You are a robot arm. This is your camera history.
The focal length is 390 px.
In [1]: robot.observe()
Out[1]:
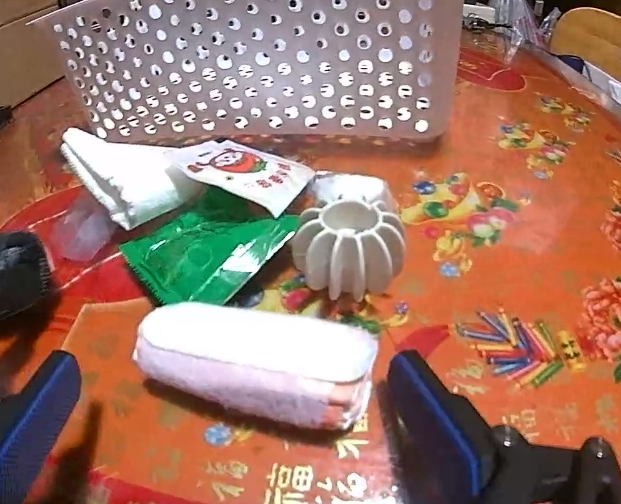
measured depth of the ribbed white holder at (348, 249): 13.4cm
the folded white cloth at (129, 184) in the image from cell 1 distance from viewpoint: 16.2cm
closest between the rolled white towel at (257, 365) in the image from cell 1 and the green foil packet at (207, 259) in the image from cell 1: The rolled white towel
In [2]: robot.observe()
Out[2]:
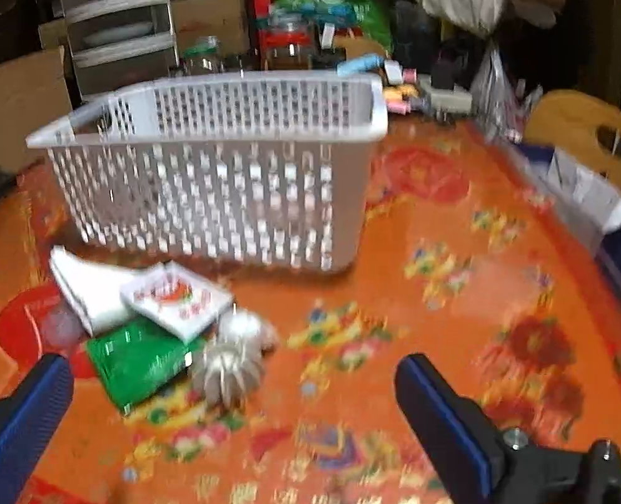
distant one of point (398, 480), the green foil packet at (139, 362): The green foil packet at (139, 362)
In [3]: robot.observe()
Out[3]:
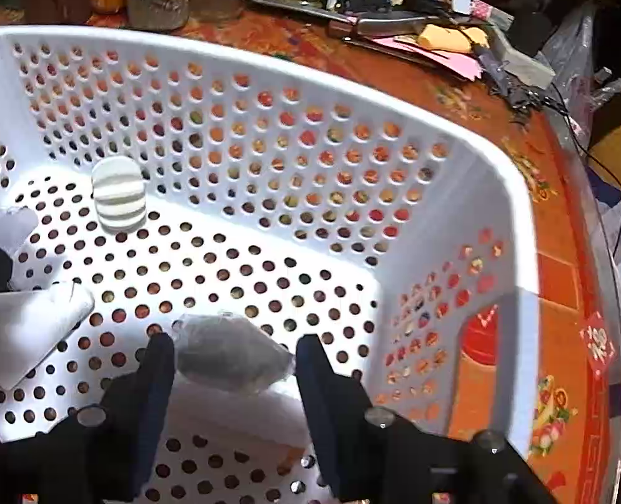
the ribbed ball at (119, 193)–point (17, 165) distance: 10.6cm
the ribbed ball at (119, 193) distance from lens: 19.2cm
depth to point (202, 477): 16.4cm
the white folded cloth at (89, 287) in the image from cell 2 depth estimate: 23.4cm
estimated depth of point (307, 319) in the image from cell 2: 27.4cm
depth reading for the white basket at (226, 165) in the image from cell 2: 24.5cm
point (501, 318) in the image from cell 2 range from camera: 27.1cm
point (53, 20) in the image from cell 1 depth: 17.7cm
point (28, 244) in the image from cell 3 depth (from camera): 19.7cm
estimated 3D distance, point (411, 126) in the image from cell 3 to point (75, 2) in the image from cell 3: 39.6cm
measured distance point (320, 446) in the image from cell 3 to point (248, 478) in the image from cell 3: 11.3cm
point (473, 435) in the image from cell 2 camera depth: 7.6cm
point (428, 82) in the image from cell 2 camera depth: 78.0cm
